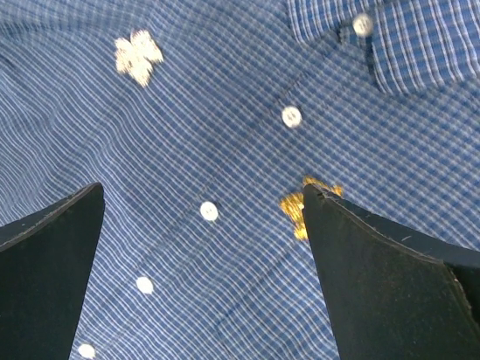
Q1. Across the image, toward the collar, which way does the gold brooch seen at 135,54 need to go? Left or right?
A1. right

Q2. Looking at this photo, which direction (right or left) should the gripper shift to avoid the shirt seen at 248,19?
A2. left

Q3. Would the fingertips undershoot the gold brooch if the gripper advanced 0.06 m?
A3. yes

